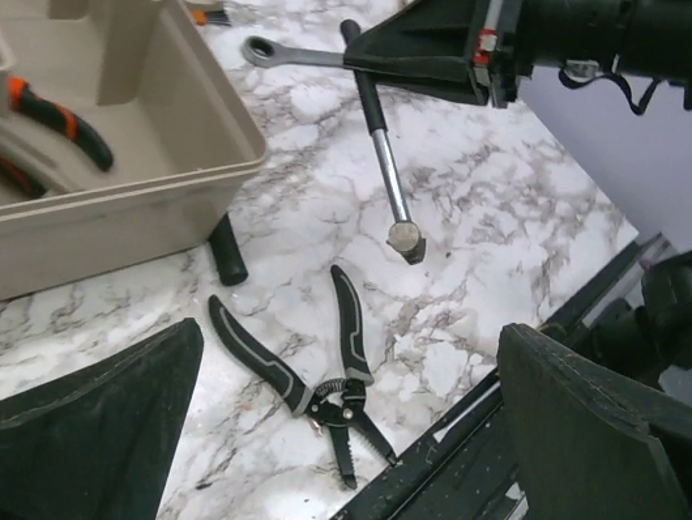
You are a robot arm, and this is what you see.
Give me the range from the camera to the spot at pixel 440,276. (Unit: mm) Approximately 493 mm
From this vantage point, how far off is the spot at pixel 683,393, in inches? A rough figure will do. Approximately 22 in
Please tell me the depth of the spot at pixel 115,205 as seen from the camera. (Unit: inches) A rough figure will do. Approximately 11 in
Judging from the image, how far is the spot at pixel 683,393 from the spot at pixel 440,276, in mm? Approximately 337 mm
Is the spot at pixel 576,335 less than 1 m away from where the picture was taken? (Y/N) Y
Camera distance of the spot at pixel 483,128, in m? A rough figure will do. Approximately 0.69 m
